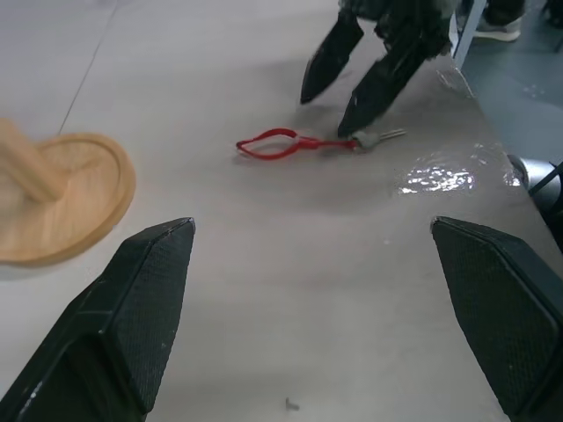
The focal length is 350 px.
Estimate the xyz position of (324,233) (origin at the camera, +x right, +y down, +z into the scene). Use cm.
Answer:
(2.9, 1.5, 23.8)

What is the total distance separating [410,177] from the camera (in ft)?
0.86

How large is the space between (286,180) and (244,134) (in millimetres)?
64

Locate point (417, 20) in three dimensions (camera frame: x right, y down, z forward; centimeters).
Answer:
(8.6, -12.1, 21.7)

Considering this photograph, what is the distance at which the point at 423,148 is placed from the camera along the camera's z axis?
0.28 metres

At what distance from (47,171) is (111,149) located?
51mm

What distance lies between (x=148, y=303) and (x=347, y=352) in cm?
15.4

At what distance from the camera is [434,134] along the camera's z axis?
0.932ft

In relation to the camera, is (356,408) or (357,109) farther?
(357,109)

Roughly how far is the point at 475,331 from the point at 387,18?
219mm

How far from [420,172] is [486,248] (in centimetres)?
20.3

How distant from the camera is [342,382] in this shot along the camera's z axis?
0.19m

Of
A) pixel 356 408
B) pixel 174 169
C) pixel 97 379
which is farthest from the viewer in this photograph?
pixel 174 169

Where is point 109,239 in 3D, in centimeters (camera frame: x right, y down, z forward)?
(-12.5, 2.0, 25.2)

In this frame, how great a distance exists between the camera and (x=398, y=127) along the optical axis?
0.951ft

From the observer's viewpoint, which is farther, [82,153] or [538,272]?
[82,153]

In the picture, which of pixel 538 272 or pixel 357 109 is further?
pixel 357 109

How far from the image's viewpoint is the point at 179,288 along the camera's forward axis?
0.09 metres

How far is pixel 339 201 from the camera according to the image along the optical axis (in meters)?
0.25

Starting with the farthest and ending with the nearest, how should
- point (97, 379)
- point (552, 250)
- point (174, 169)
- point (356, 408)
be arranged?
1. point (174, 169)
2. point (552, 250)
3. point (356, 408)
4. point (97, 379)

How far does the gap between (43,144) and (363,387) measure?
0.32m

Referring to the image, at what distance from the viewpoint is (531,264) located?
0.219 feet

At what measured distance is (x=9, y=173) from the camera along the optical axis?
26.0 centimetres
